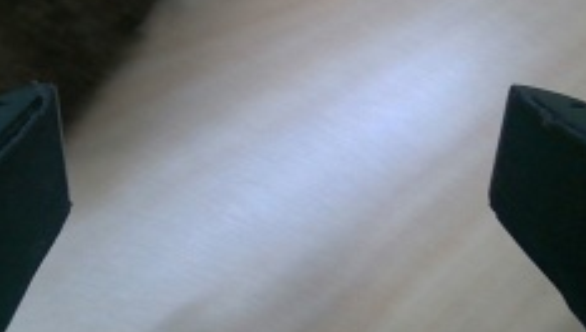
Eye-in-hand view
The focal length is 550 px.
- Give an estimate of the distance between the spot at pixel (220, 26) and the spot at pixel (207, 69). Give it in inches. Reply in plain English.
- The distance is about 0.8 inches.
- The spot at pixel (267, 69) — depth in inches? Reply in plain English.
- Approximately 8.3 inches.
- Is the spot at pixel (353, 217) further away from the camera than the spot at pixel (582, 157)? (Y/N)
- Y
- the spot at pixel (51, 202) vs the spot at pixel (207, 69), which is further away
Reply in plain English.
- It's the spot at pixel (207, 69).
- Work out how far the spot at pixel (310, 49) is from the camera's viewpoint. Give it in inches. Reply in plain English.
- Roughly 8.5 inches.
- Tell me the distance between the spot at pixel (582, 157) and the spot at pixel (267, 69). Give it in inches. Reply in plain English.
- Around 5.6 inches.
- How far is the spot at pixel (220, 26) from me, looking through this camera in inches? Reply in plain English.
- It's 8.5 inches away.
